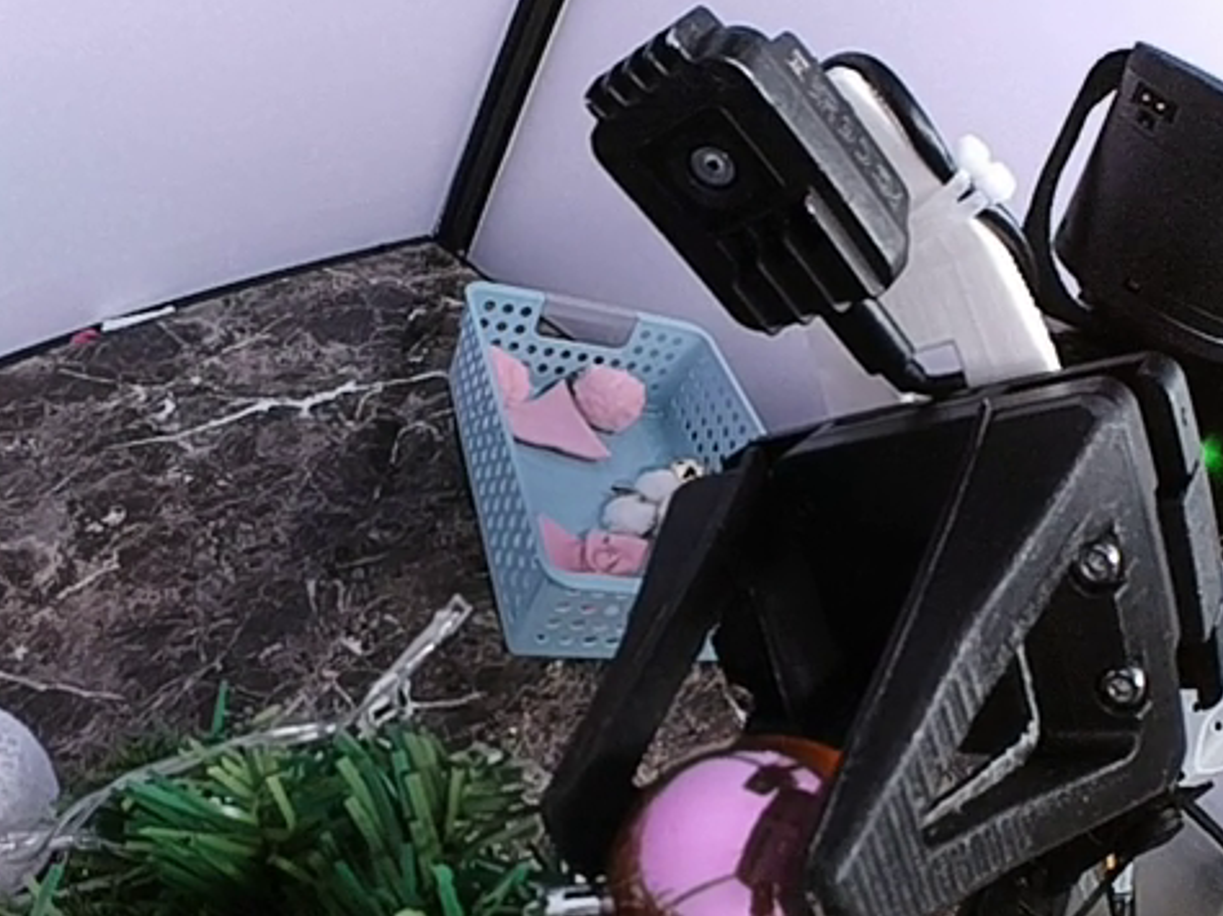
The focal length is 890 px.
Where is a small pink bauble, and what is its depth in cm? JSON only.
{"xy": [612, 396], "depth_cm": 67.8}
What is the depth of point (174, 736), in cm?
40.3
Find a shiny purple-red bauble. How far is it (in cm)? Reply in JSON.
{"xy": [708, 855], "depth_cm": 11.3}
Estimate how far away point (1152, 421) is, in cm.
11.9
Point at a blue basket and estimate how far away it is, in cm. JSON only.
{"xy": [553, 610], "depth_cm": 48.3}
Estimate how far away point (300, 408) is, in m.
0.60
